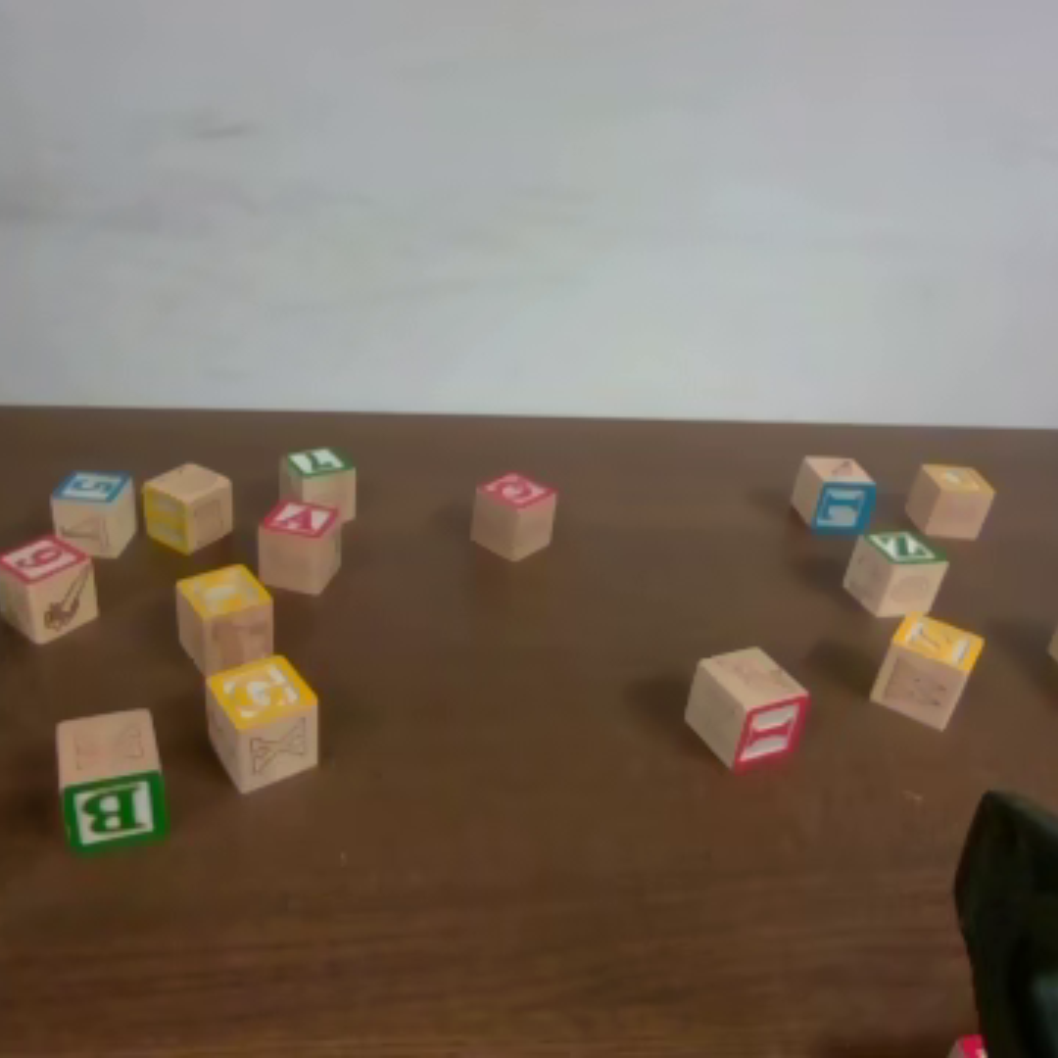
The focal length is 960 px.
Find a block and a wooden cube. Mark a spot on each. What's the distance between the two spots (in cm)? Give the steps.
Block: at (745, 709), depth ≈ 34.5 cm
Wooden cube: at (113, 783), depth ≈ 29.5 cm
Difference in the image plane ≈ 21.3 cm
Depth difference = 34.5 − 29.5 = 5.0 cm
Distance = √(difference in the image plane² + depth difference²) = √(21.3² + 5.0²) = 21.9 cm
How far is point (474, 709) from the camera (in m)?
0.379
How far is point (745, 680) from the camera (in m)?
0.358
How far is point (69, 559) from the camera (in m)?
0.397
